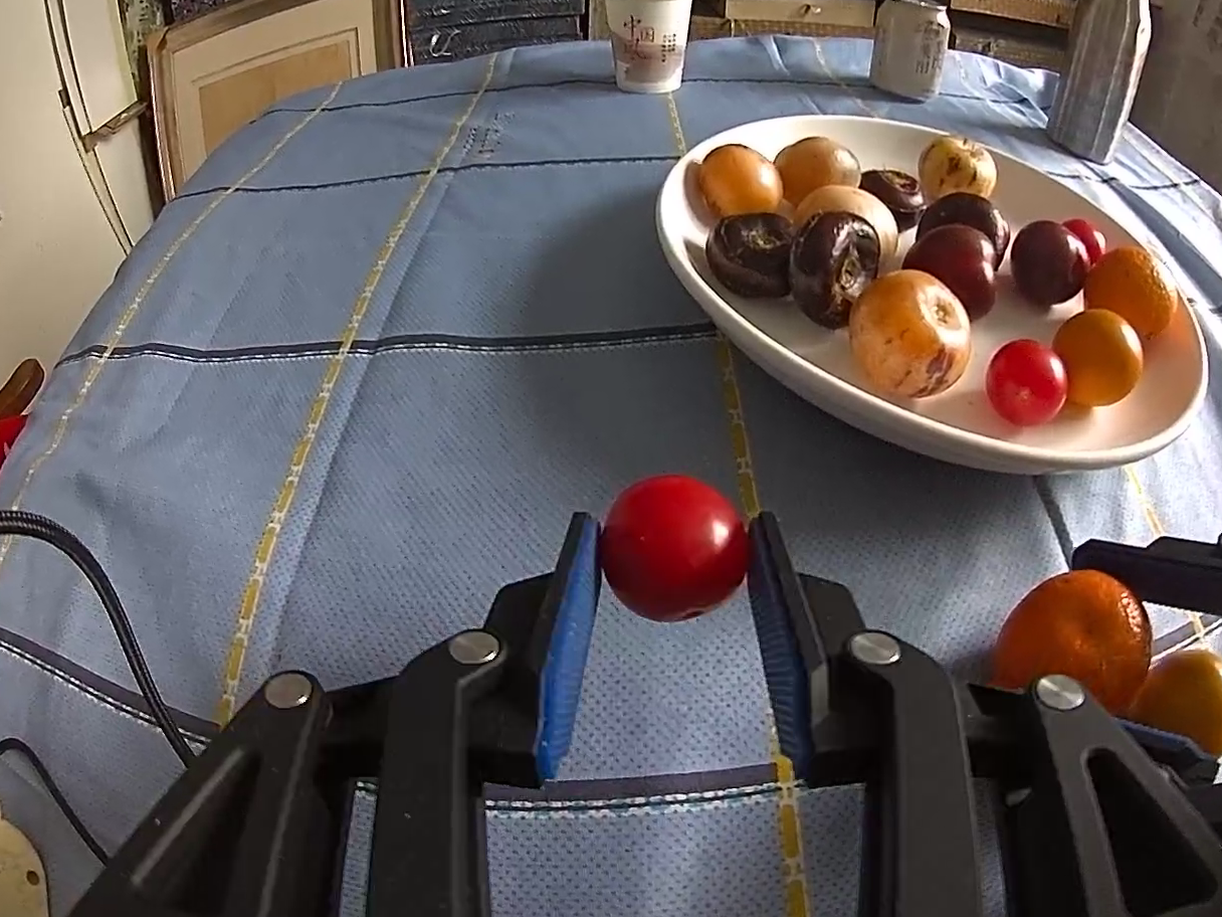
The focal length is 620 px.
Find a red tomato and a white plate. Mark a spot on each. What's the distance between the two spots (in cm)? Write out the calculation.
Red tomato: at (671, 545), depth ~ 11.0 cm
White plate: at (1029, 196), depth ~ 30.2 cm
Difference across the image ~ 24.7 cm
Depth difference = 30.2 - 11.0 = 19.2 cm
Total distance = sqrt(difference across the image**2 + depth difference**2) = sqrt(24.7**2 + 19.2**2) = 31.3 cm
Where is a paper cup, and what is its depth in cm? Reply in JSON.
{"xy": [649, 19], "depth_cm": 40.6}
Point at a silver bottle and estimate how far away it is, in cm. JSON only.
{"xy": [1107, 46], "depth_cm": 35.6}
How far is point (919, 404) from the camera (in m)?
0.20
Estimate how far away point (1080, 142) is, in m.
0.42
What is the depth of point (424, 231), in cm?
29.8
